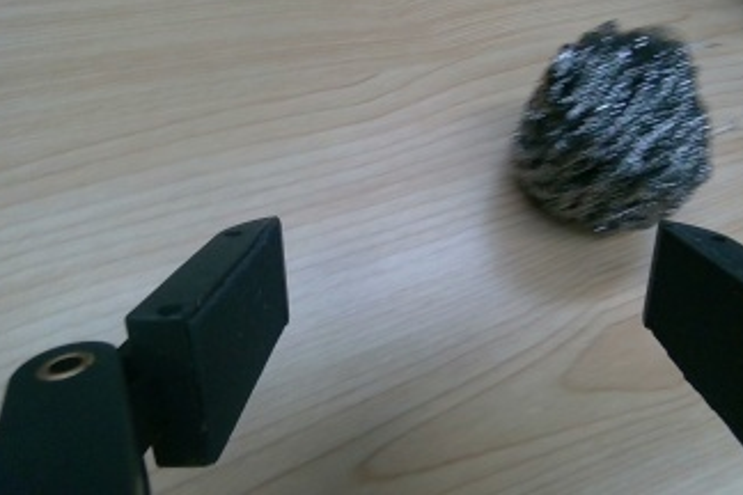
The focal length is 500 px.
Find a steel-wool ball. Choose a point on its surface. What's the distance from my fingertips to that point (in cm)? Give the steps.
Where the fingertips would meet: pixel (462, 253), depth ≈ 11.4 cm
Steel-wool ball: pixel (613, 127), depth ≈ 13.8 cm
Forward = object depth − fingertip depth = 13.8 − 11.4 = 2.4 cm
Right of the fingertips ≈ 4.4 cm
Down from the fingertips ≈ -3.3 cm
Distance = √(forward² + right² + down²) = √(2.4² + 4.4² + (-3.3)²) = 6.0 cm
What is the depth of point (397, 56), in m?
0.203
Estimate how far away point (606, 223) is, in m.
0.153
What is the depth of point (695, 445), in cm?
13.7
